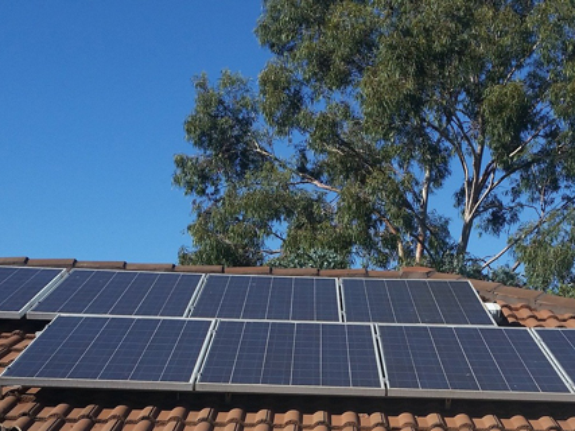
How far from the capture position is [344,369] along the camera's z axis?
7.97 m

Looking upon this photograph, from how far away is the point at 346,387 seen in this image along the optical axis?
7.64 m

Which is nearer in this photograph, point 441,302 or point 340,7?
point 441,302

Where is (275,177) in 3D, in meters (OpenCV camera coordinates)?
(-0.35, -1.11, 25.91)

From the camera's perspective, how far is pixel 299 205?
24795mm

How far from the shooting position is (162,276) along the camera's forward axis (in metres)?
10.8

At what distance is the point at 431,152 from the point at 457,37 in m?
3.21

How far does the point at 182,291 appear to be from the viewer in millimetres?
10188

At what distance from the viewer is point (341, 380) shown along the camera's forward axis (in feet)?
25.5

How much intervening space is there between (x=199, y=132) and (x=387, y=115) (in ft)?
23.4

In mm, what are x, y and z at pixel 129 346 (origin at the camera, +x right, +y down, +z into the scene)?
(-1464, 1222, 8394)

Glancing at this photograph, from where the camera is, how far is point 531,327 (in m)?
9.44

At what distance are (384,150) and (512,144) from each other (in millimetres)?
3487

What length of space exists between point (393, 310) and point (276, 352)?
6.55ft

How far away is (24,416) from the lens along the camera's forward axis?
7.49m

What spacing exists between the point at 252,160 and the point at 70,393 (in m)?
20.9

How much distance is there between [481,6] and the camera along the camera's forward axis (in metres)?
25.2

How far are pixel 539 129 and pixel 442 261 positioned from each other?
16.3ft

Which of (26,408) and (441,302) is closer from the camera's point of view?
(26,408)

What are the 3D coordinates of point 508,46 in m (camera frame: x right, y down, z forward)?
(5.95, -4.56, 23.82)

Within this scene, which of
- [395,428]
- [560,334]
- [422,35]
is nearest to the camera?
[395,428]

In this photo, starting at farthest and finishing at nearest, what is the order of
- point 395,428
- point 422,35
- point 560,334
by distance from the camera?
point 422,35
point 560,334
point 395,428

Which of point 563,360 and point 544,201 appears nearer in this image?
point 563,360
